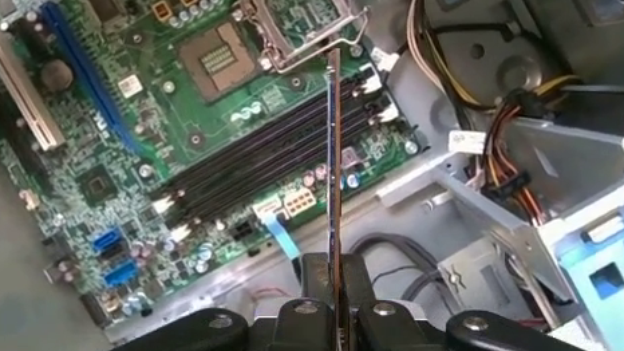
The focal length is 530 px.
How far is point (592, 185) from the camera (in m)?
0.244
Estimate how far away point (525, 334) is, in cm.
10.4
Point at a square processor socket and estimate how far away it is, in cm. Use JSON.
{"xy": [217, 58], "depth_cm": 34.0}
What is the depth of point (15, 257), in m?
0.315
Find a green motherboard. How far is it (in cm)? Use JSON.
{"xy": [172, 141], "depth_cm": 34.4}
